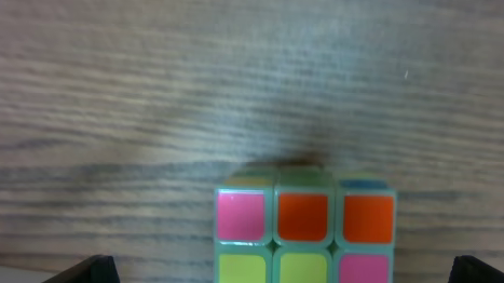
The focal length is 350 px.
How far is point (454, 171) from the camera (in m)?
0.158
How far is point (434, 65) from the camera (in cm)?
15.5
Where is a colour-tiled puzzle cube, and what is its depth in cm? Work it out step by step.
Location: (305, 219)
Endpoints: (215, 254), (393, 254)
Span in pixels = 393 − 215 = 178 px
Real span ≈ 5.5 cm
Distance from the camera = focal length × real span / span in pixels = 350 × 5.5 / 178 = 10.8 cm
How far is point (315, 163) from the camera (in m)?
0.161
